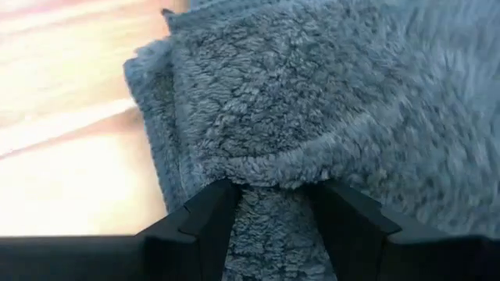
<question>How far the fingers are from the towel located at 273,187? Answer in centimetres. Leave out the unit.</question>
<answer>0.9</answer>
